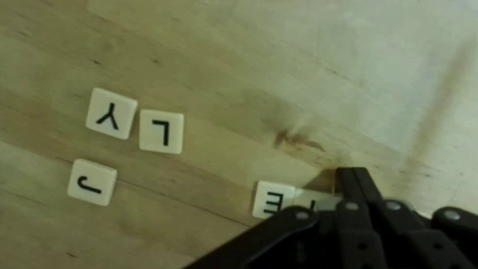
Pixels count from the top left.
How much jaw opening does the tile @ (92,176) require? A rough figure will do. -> The tile @ (92,176): about 20 mm.
